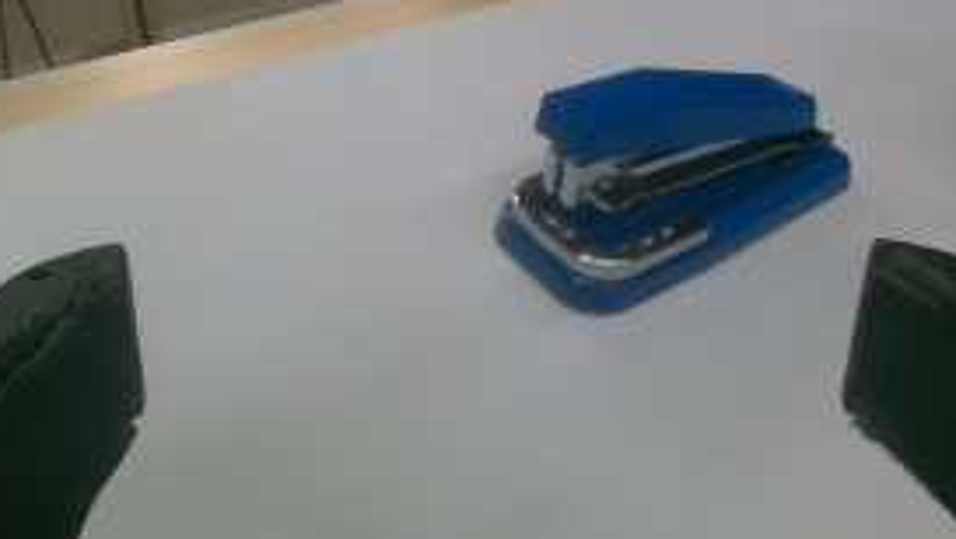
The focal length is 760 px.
[request] For a 4.1 centimeters opening, is the stapler at column 695, row 159 narrow enough?
A) Yes B) No
[reply] B
[request] Could you tell me how long the stapler at column 695, row 159 is in the real world?
A) 12 centimeters B) 3 centimeters C) 6 centimeters
[reply] A
